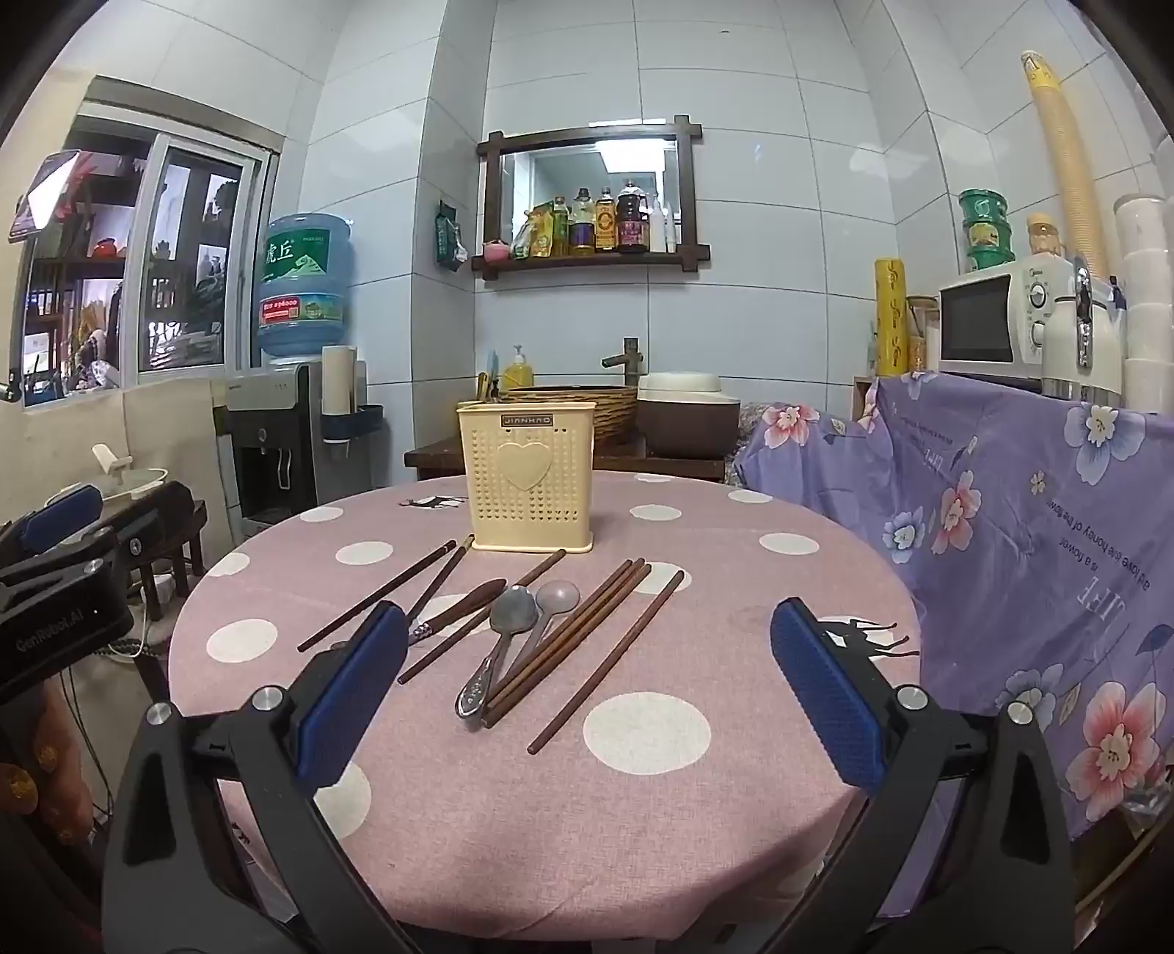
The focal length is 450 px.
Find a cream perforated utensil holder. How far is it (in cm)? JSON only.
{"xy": [527, 455], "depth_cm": 45.7}
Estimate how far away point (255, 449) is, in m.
0.981
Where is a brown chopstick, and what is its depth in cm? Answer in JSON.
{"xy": [548, 733], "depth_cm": 22.0}
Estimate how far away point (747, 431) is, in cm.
103.1
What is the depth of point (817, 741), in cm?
19.6
